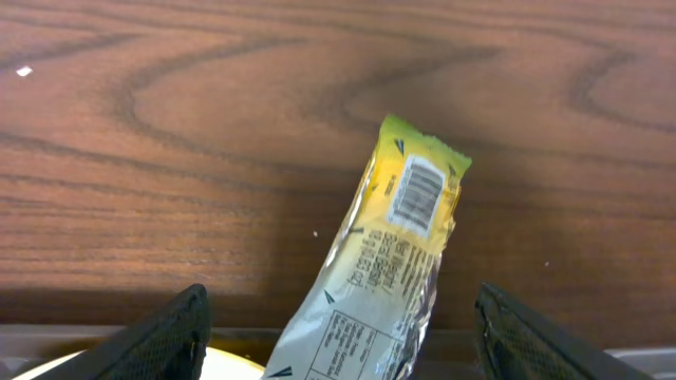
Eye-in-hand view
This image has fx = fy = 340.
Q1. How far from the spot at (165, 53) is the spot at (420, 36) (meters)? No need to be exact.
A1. 0.14 m.

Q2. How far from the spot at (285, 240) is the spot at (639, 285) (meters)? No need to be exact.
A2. 0.17 m.

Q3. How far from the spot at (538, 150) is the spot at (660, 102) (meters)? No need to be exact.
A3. 0.08 m.

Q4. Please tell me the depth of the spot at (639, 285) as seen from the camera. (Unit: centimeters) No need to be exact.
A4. 16 cm.

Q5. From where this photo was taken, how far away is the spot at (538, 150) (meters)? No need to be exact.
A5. 0.18 m.

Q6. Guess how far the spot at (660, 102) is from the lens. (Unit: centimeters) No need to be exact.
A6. 19 cm.

